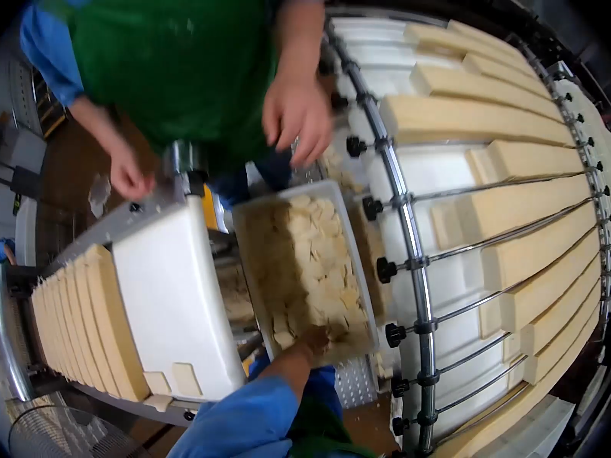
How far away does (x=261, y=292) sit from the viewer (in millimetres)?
824

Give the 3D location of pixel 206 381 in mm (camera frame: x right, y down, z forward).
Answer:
(-193, 299, 358)

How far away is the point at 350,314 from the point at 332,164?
33.56 inches

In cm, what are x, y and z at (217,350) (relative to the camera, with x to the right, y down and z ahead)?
(-16.2, 22.5, 36.9)

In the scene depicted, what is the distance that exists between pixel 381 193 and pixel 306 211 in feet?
1.77

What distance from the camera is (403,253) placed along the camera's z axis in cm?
32.3

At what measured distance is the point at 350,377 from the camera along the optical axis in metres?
1.13

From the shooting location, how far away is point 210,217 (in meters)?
1.24

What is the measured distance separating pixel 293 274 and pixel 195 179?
0.51 metres

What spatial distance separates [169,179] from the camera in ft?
1.37

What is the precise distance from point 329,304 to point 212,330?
521 millimetres

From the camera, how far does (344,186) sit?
1310 mm

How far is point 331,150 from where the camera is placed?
4.324 feet

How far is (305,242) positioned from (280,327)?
32.3cm

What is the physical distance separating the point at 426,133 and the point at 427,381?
418 mm

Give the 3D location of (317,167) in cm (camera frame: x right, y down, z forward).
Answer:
(7.0, -34.4, 129.4)

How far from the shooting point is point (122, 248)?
42.2 centimetres

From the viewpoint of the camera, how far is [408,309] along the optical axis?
0.33m
